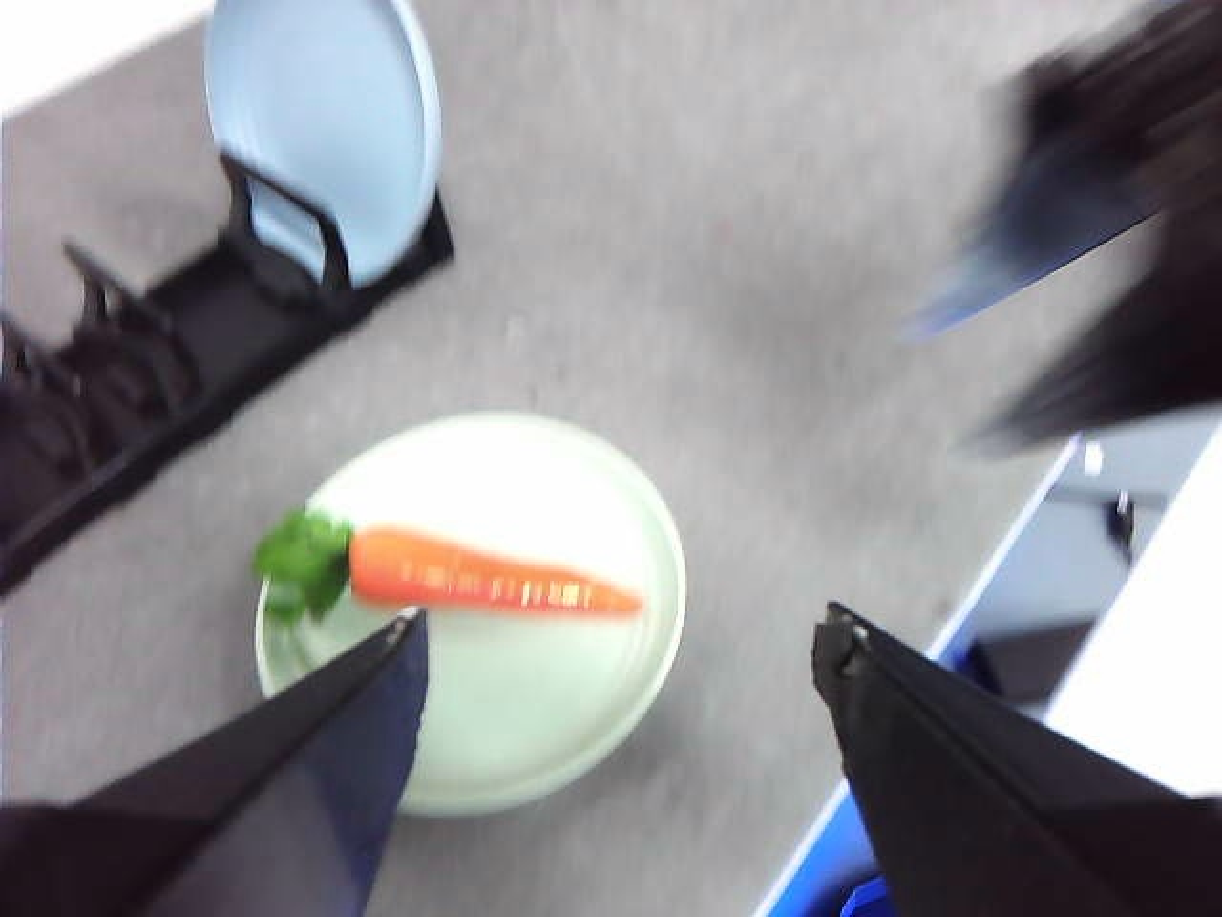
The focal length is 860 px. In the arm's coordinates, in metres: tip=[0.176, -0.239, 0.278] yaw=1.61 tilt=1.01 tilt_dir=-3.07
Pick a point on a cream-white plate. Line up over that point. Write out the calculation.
Cream-white plate: at (531, 698)
Where the gripper would land: below the picture
Offset right in the picture ≈ -0.056 m
Offset up in the picture ≈ 0.097 m
Picture right, in the arm's axes = (cos(yaw), sin(yaw)) = (cos(1.61), sin(1.61)) = (-0.039, 0.999)
Picture up, in the arm's axes = (-sin(yaw), cos(yaw)) = (-0.999, -0.039)
Move = offset right × picture right + offset up × picture up = -0.056 × (-0.039, 0.999) + 0.097 × (-0.999, -0.039) = (-0.095, -0.060) m
Goal = tip + move = (0.176, -0.239) + (-0.095, -0.060) = (0.081, -0.299) m
Length of the move = √((-0.095)² + (-0.060)²) = 0.112 m
Lined up before the move (within 0.02 m)? 0.112 ≥ 0.02, so no
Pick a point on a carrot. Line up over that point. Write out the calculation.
Carrot: at (401, 568)
Where the gripper would land: below the picture
Offset right in the picture ≈ -0.121 m
Offset up in the picture ≈ 0.156 m
Picture right, in the arm's axes = (cos(yaw), sin(yaw)) = (cos(1.61), sin(1.61)) = (-0.039, 0.999)
Picture up, in the arm's axes = (-sin(yaw), cos(yaw)) = (-0.999, -0.039)
Move = offset right × picture right + offset up × picture up = -0.121 × (-0.039, 0.999) + 0.156 × (-0.999, -0.039) = (-0.151, -0.127) m
Goal = tip + move = (0.176, -0.239) + (-0.151, -0.127) = (0.025, -0.366) m
Length of the move = √((-0.151)² + (-0.127)²) = 0.197 m
Lined up before the move (within 0.02 m)? 0.197 ≥ 0.02, so no
